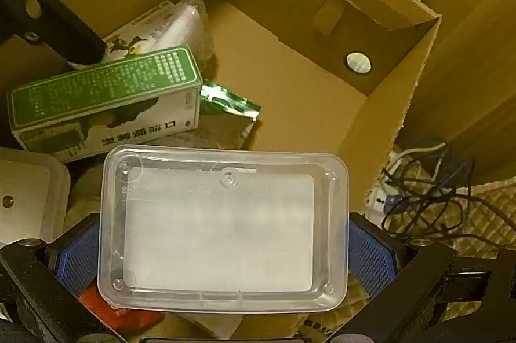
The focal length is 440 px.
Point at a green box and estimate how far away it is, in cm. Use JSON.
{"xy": [79, 114], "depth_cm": 23.3}
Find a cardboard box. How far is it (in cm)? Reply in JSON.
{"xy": [291, 2], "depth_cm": 38.1}
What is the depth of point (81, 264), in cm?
11.3
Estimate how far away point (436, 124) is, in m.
0.810
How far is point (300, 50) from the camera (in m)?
0.418
